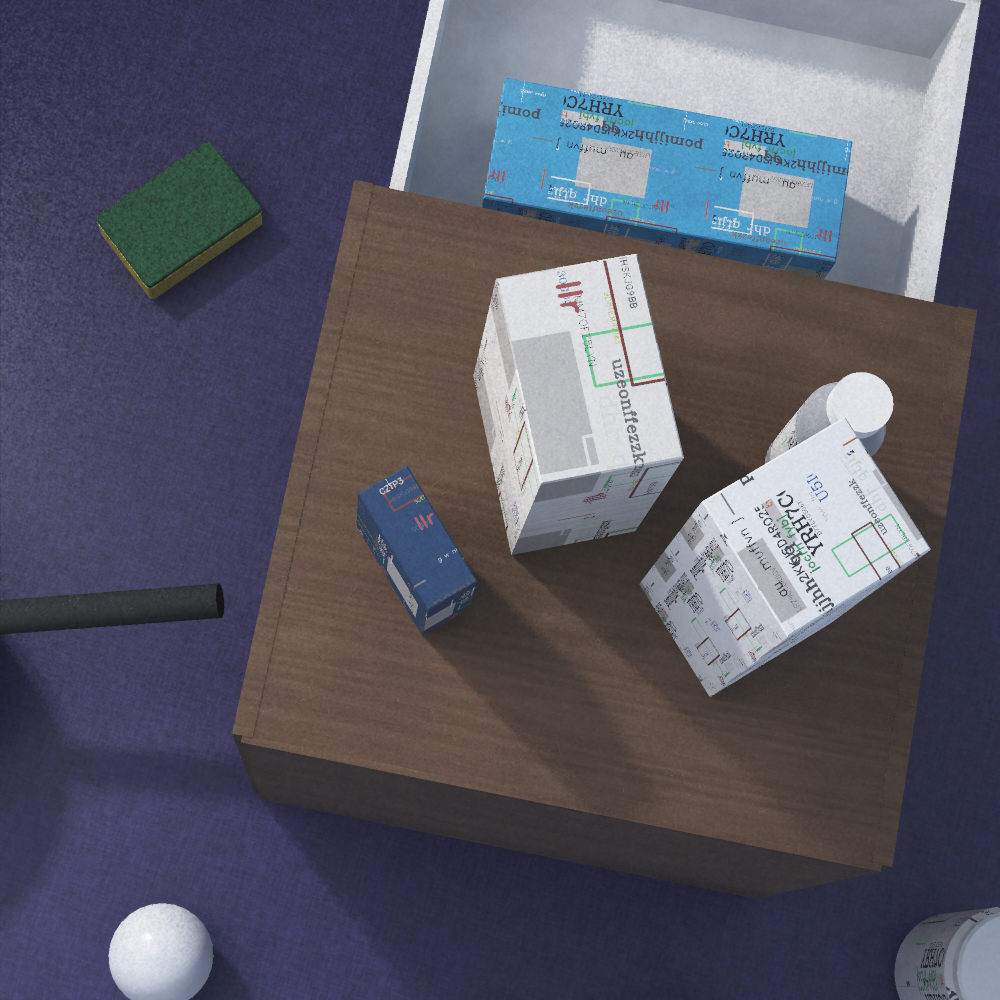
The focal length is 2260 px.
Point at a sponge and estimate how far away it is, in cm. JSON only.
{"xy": [180, 220], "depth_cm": 156.8}
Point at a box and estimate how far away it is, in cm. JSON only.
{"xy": [575, 403], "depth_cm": 104.6}
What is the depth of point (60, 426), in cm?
156.5
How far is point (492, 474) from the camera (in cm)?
121.3
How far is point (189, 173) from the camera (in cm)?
157.6
